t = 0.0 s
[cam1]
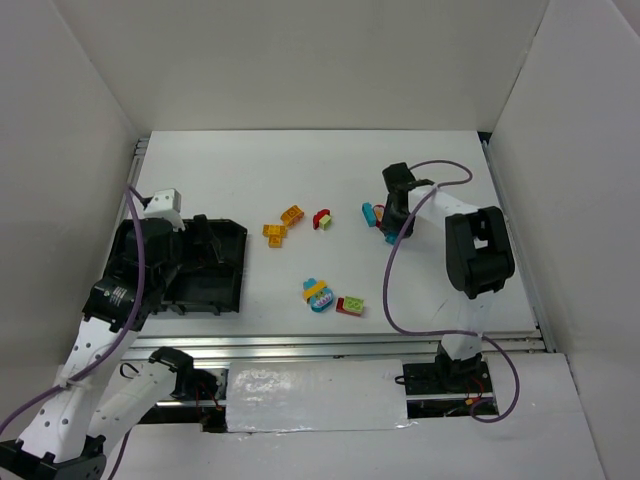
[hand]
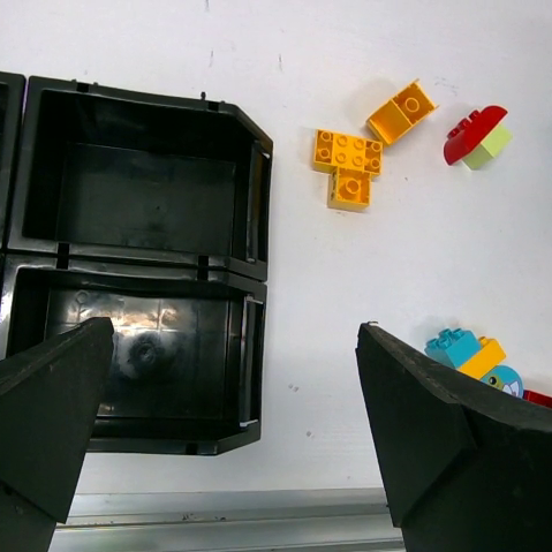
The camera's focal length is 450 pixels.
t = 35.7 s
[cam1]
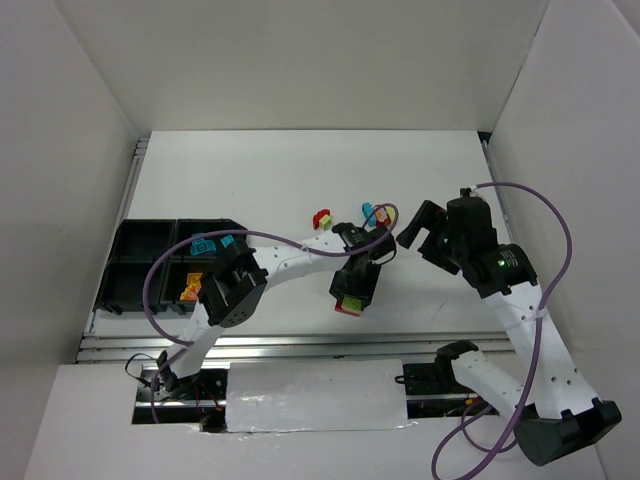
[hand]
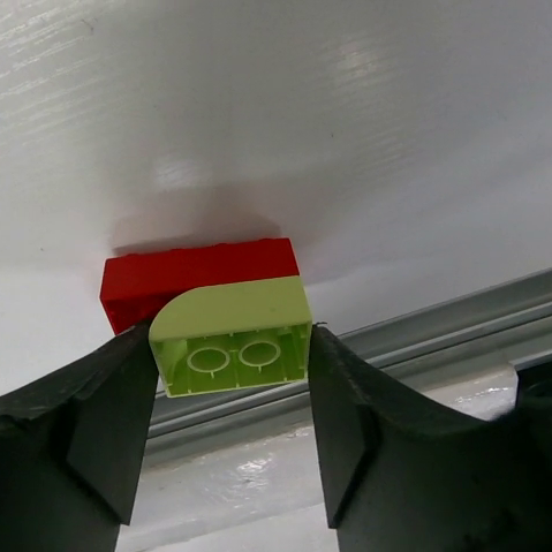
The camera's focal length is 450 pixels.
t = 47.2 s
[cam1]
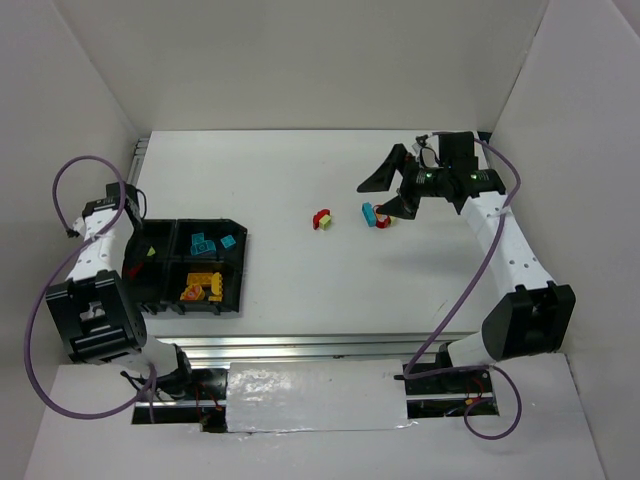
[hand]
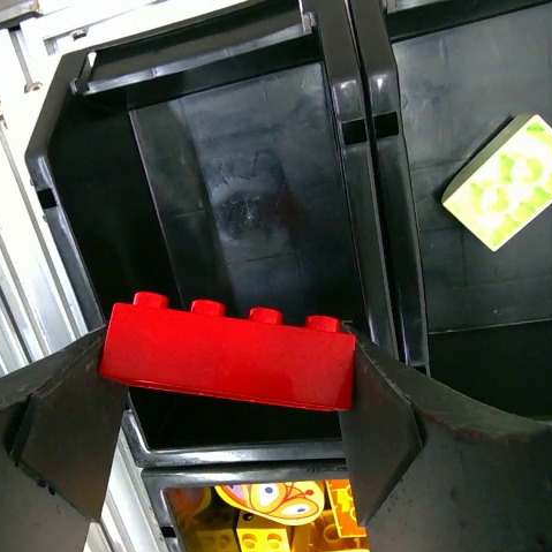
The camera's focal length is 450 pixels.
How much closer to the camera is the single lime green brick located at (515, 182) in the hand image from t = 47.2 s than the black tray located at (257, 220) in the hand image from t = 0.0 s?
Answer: 17 centimeters
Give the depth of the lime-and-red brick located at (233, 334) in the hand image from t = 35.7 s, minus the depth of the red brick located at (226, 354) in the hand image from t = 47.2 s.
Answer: 2 centimeters
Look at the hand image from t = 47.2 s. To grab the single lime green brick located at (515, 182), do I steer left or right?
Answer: right
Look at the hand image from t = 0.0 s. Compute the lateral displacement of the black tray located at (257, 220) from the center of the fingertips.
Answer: 1 centimeter to the right
